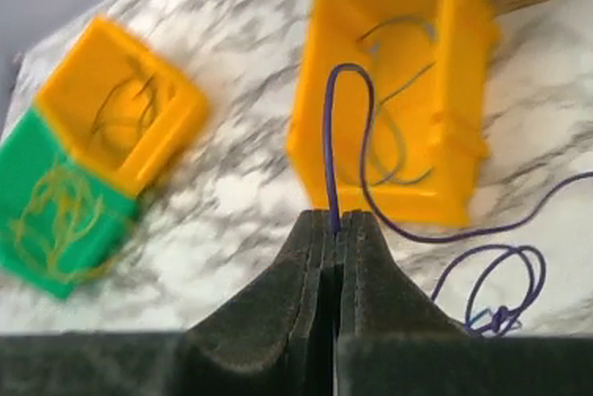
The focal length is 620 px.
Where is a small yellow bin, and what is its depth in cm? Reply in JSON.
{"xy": [122, 109], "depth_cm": 69.0}
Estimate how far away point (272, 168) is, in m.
0.55
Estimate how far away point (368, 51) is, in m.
0.50
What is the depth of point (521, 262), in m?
0.40
